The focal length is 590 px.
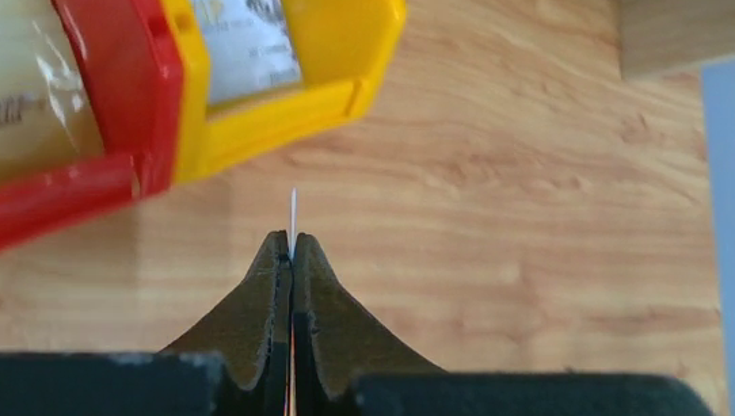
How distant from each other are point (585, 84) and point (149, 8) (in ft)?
1.409

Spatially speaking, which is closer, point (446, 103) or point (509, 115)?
point (446, 103)

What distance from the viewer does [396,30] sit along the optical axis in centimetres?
27.8

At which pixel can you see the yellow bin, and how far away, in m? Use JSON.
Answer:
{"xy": [355, 11], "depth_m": 0.284}

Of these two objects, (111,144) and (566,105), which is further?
(566,105)

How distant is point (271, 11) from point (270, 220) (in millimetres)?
112

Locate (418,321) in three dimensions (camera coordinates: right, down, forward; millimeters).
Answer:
(30, 70, 372)

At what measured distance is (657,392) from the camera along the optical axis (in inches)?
1.36

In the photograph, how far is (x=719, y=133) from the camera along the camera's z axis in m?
0.709

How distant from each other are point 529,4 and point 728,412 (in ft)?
1.563

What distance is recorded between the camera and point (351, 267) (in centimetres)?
34.1

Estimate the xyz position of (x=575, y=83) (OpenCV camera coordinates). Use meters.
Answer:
(0.175, -0.107, 0.518)

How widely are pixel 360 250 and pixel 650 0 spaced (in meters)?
0.403

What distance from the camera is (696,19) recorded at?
1.730ft

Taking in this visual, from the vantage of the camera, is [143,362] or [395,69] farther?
[395,69]

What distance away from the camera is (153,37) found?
0.193 metres

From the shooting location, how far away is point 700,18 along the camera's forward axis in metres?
0.525

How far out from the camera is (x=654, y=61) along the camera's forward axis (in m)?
0.551
